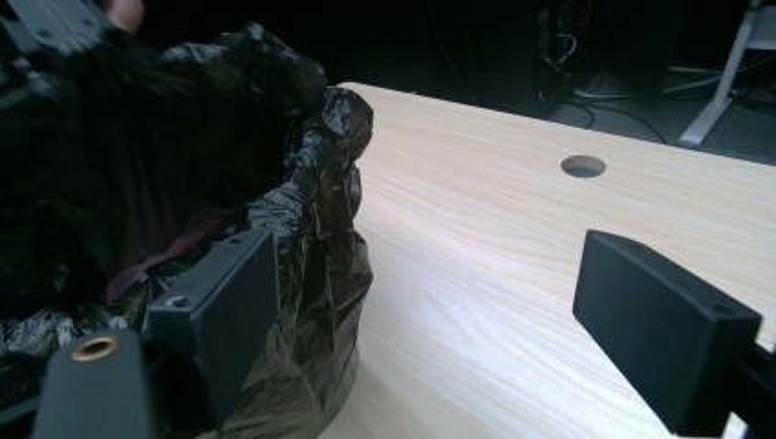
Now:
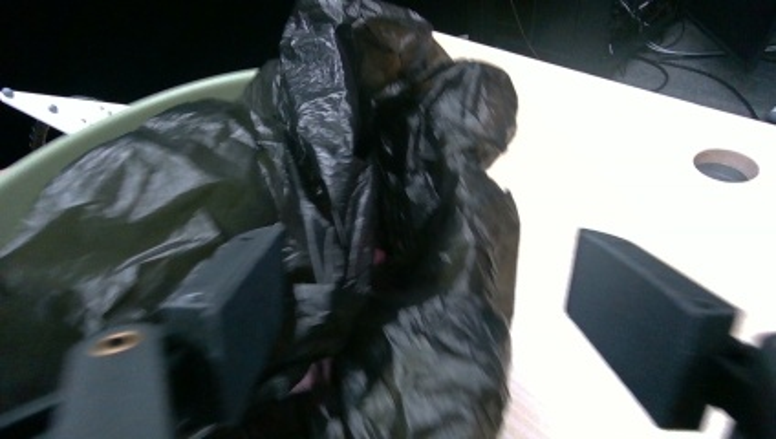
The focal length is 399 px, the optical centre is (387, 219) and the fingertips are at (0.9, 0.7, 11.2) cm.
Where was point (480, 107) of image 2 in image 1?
[333, 113]
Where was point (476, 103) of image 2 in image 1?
[330, 111]
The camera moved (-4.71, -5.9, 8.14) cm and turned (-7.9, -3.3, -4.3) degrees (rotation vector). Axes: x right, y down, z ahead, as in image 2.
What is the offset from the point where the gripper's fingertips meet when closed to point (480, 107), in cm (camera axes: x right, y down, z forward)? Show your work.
Match in image 1: (333, 113)
Lens distortion: small
Corrected for the turn = (333, 113) rotated by (7.9, 3.3, 4.3) degrees = (365, 49)
Disparity in x = 365 - 480 = -115 px
Pixels from centre = 365 - 387 = -22 px
Depth = (focal length * move right - pixels from centre * move ahead) / disparity = (399 * (-4.71) - (-22) * 8.14) / (-115) = (-1879.29 - (-179.08)) / (-115) = -1700.21 / (-115) = 14.8 cm
Right of the camera = (x - centre x) * depth / focal length = (480 - 387) * 14.8 / 399 = 3.4 cm
Down from the camera = (y - centre y) * depth / focal length = (107 - 219) * 14.8 / 399 = -4.2 cm
Offset = (right, down, depth) - fingertips = (3.4, -4.2, 14.8) - (0.9, 0.7, 11.2) = (2.5, -4.9, 3.6) cm
Would closing now pinch that exact spot? no
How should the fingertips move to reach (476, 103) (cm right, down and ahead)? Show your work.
Match in image 1: (330, 111)
Lens distortion: small
Corrected for the turn = (330, 111) rotated by (7.9, 3.3, 4.3) degrees = (362, 47)
Disparity in x = 362 - 476 = -114 px
Pixels from centre = 362 - 387 = -25 px
Depth = (focal length * move right - pixels from centre * move ahead) / disparity = (399 * (-4.71) - (-25) * 8.14) / (-114) = (-1879.29 - (-203.5)) / (-114) = -1675.79 / (-114) = 14.7 cm
Right of the camera = (x - centre x) * depth / focal length = (476 - 387) * 14.7 / 399 = 3.3 cm
Down from the camera = (y - centre y) * depth / focal length = (103 - 219) * 14.7 / 399 = -4.3 cm
Offset = (right, down, depth) - fingertips = (3.3, -4.3, 14.7) - (0.9, 0.7, 11.2) = (2.4, -5.0, 3.5) cm
Would closing now pinch that exact spot? no
